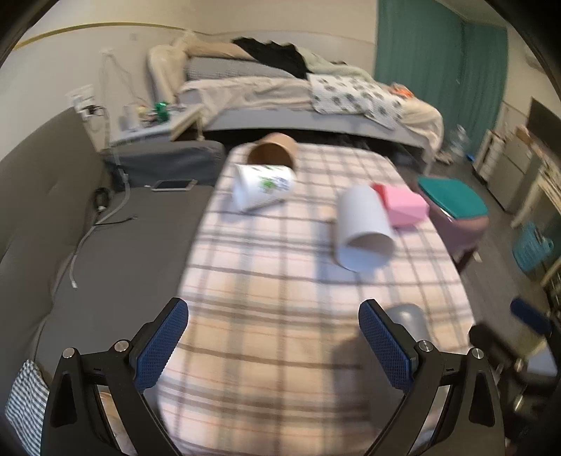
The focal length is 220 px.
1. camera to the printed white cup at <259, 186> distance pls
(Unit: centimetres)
29.2 cm.
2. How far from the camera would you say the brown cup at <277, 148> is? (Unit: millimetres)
331 mm.
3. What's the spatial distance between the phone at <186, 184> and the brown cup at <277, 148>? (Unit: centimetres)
51.6 cm.
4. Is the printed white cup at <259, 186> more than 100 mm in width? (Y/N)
N.
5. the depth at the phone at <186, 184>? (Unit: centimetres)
72.9 cm.
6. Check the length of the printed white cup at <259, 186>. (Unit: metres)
0.094 m.
